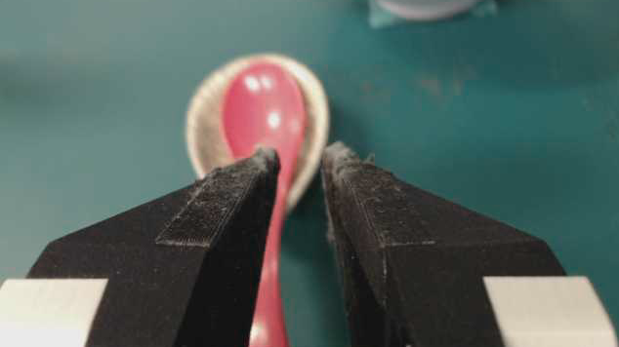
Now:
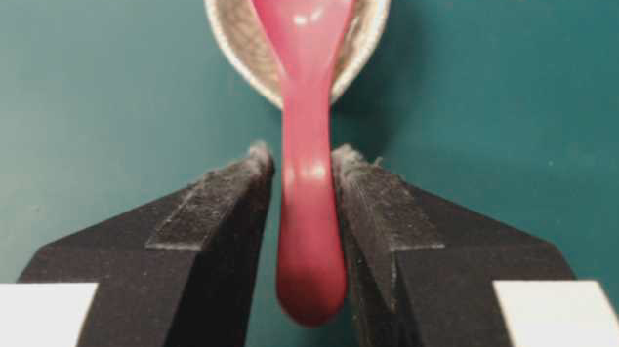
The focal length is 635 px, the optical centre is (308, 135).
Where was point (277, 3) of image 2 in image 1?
[242, 138]
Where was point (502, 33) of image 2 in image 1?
[430, 136]
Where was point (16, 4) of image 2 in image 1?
[44, 160]
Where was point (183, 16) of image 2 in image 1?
[174, 153]
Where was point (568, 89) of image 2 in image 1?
[486, 176]
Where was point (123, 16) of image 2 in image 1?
[128, 159]
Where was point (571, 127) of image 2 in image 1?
[490, 208]
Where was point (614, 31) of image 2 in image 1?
[522, 123]
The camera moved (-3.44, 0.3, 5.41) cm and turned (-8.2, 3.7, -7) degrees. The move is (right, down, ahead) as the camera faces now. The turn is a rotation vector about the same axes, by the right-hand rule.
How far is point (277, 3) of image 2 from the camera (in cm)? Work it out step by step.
Same point in image 1: (242, 138)
Lens distortion: small
Without the rotation = (242, 138) rotated by (8.2, -3.7, 7) degrees = (205, 36)
Disparity in x = 205 - 277 = -72 px
Pixels from centre = 205 - 308 = -103 px
Depth = (focal length * move right - pixels from centre * move ahead) / disparity = (635 * (-3.44) - (-103) * 5.41) / (-72) = (-2184.4 - (-557.23)) / (-72) = -1627.17 / (-72) = 22.6 cm
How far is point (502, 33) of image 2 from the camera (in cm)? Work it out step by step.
Same point in image 1: (430, 136)
Lens distortion: small
Without the rotation = (430, 136) rotated by (8.2, -3.7, 7) degrees = (393, 58)
Disparity in x = 393 - 502 = -109 px
Pixels from centre = 393 - 308 = 85 px
Depth = (focal length * move right - pixels from centre * move ahead) / disparity = (635 * (-3.44) - 85 * 5.41) / (-109) = (-2184.4 - 459.85) / (-109) = -2644.25 / (-109) = 24.3 cm
